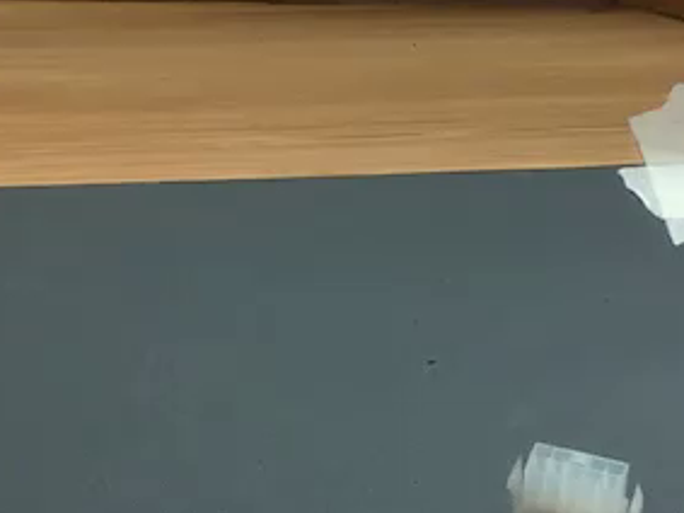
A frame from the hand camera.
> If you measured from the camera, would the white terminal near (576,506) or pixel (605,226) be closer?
The white terminal near (576,506).
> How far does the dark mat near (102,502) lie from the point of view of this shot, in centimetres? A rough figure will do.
36cm.
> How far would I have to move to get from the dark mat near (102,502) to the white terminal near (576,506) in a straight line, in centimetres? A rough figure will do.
12cm.
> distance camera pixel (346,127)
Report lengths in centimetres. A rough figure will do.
51cm.
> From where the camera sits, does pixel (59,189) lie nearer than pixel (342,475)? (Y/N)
N.
